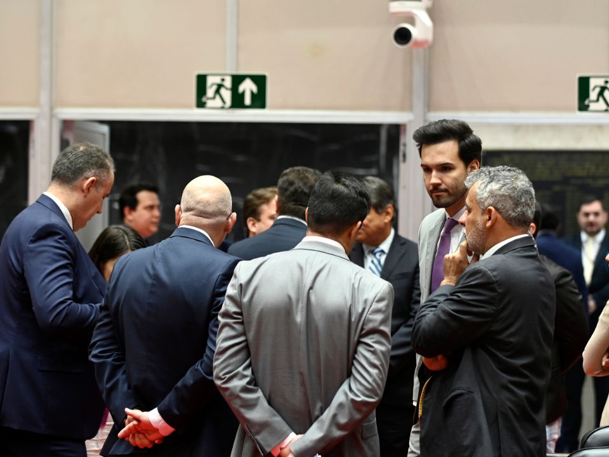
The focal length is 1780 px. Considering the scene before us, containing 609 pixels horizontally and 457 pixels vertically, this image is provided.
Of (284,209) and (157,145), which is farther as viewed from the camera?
(157,145)

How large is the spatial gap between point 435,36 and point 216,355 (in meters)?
7.10

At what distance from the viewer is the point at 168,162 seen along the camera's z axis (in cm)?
1414

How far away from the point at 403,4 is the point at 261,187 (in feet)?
8.98

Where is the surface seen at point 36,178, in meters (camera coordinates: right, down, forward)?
(-1.92, -0.36, 12.78)

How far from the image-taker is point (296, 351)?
216 inches

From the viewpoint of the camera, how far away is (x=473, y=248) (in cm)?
589

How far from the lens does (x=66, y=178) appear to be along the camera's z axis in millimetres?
7277

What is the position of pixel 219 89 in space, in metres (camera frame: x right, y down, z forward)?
(-0.60, -0.98, 12.56)

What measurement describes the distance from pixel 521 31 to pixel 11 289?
6.08 meters

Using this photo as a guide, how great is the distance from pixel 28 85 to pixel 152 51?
3.05 ft

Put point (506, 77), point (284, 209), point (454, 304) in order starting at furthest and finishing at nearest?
1. point (506, 77)
2. point (284, 209)
3. point (454, 304)

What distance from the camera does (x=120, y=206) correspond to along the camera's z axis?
11652 mm

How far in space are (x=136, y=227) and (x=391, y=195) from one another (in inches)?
119

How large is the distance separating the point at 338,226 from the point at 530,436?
0.90m

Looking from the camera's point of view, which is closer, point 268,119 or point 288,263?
point 288,263

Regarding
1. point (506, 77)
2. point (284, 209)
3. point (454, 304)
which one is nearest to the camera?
point (454, 304)

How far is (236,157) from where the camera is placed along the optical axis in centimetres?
1407

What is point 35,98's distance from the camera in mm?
12764

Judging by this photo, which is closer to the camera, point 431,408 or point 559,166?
point 431,408

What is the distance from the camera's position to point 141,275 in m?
6.02

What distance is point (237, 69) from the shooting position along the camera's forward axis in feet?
41.4

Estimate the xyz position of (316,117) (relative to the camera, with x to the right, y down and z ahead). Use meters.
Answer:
(0.09, -0.78, 12.48)
